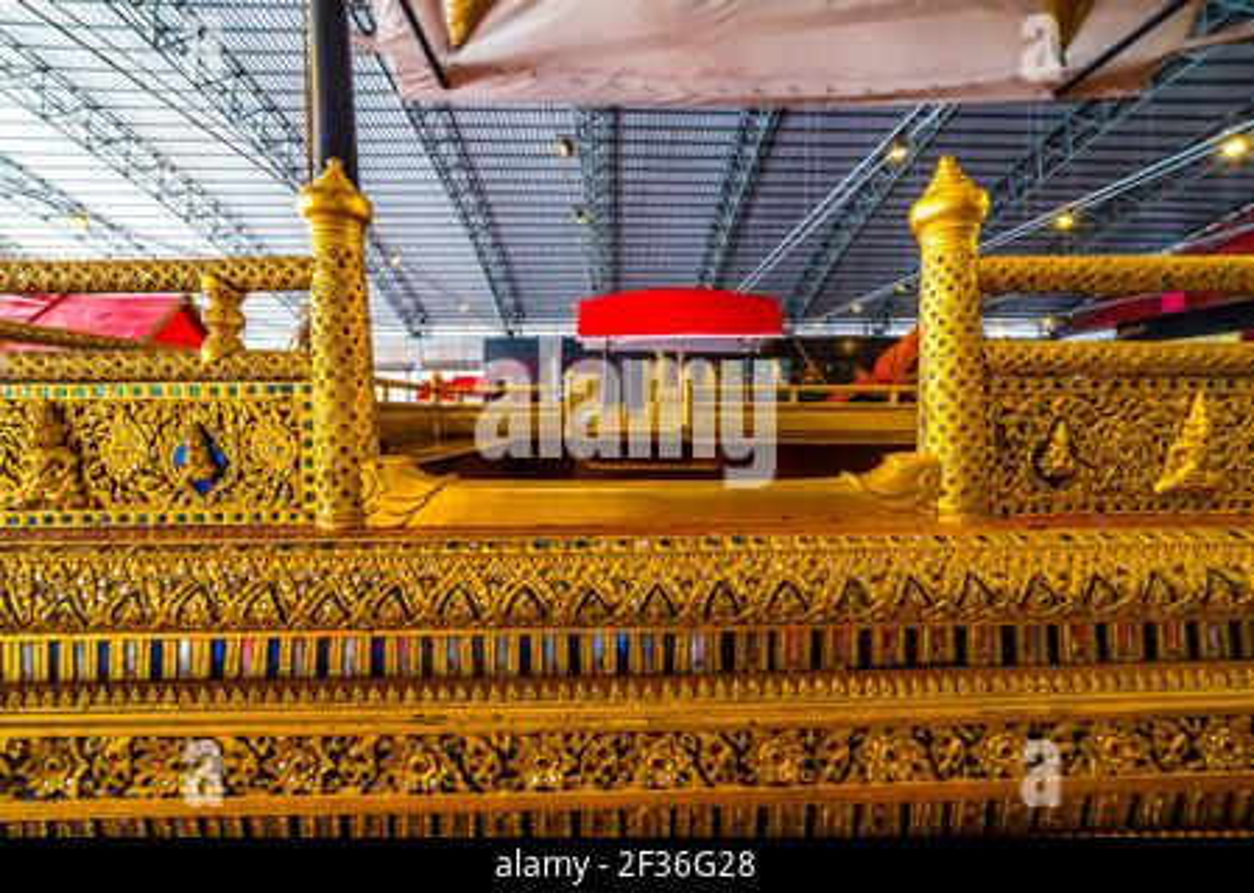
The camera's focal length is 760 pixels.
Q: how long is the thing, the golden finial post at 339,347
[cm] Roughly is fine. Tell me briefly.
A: It's 76 cm long.
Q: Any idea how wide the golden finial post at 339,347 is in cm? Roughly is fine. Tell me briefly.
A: That'd be about 12 cm.
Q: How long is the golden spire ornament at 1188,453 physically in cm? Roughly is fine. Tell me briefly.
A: I'd say 22 cm.
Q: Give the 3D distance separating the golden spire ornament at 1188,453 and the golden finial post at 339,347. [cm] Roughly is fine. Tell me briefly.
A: That's roughly 180 cm.
